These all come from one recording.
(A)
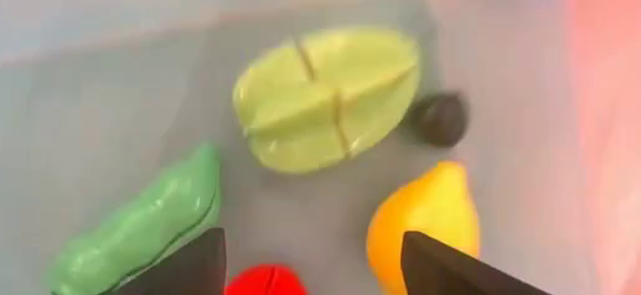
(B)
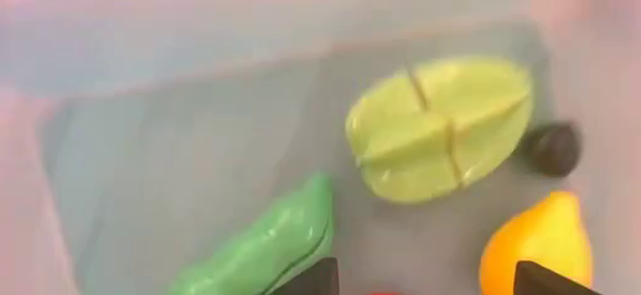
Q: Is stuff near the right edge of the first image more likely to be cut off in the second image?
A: yes
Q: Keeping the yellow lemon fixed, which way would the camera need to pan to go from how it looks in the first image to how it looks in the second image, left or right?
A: left
